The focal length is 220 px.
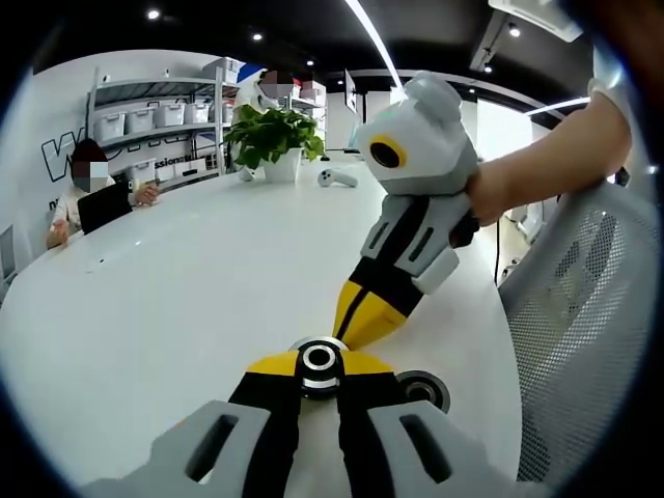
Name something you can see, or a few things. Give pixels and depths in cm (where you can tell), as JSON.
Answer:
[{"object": "mesh chair", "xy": [581, 312]}, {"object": "wheel", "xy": [319, 358], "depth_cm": 12.5}]

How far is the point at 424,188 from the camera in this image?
137 mm

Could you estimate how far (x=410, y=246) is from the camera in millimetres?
135

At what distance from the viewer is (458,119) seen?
10.4cm

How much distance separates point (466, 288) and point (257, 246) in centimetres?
27.7

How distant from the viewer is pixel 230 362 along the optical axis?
0.439 ft

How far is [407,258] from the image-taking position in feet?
0.43

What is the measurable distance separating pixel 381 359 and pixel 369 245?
0.289ft

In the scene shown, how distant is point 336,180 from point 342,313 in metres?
0.60

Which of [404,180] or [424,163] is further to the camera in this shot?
[404,180]

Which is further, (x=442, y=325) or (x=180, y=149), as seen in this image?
(x=180, y=149)

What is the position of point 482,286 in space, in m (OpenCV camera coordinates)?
(0.187, 0.041, 0.212)

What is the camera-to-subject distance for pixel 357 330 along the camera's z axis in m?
0.13

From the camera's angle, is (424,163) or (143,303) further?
(143,303)

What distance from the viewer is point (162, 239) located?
328 millimetres

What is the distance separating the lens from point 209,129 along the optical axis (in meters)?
2.07

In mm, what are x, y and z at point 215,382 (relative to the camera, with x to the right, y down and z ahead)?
(-77, 89, 117)

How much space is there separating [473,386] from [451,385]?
0.02 metres
